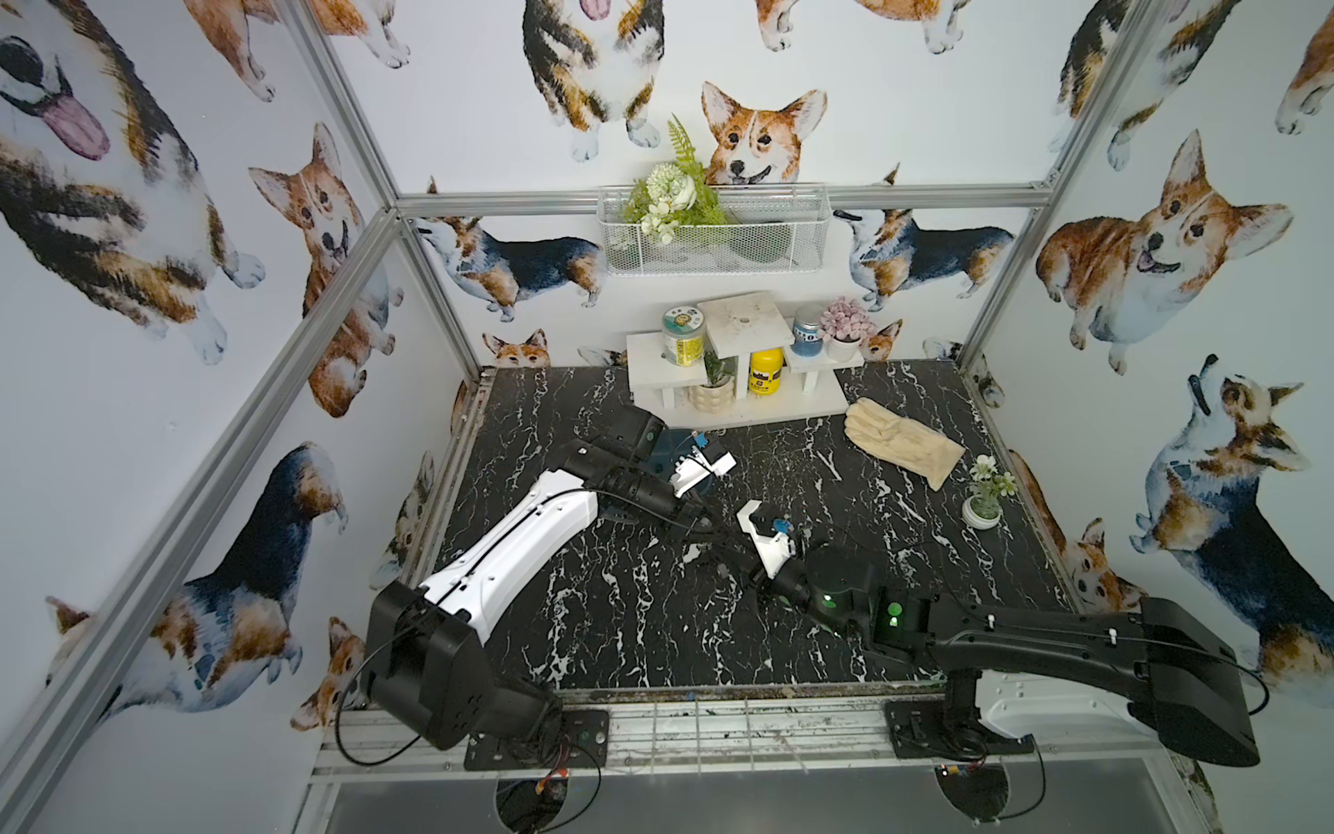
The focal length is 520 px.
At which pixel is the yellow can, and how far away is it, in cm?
(767, 365), 109.5 cm
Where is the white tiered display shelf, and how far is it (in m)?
(745, 371), 1.098 m
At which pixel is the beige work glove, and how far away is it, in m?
(918, 449), 1.084 m
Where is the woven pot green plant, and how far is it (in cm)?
(716, 395), 108.1 cm
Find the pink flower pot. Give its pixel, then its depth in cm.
(843, 327), 94.6 cm
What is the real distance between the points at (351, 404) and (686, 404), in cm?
61.6
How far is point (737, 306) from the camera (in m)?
1.03
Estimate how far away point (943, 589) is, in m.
0.90
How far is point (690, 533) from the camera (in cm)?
69.3
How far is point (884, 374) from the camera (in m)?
1.23
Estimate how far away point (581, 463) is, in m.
0.58
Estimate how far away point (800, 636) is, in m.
0.85
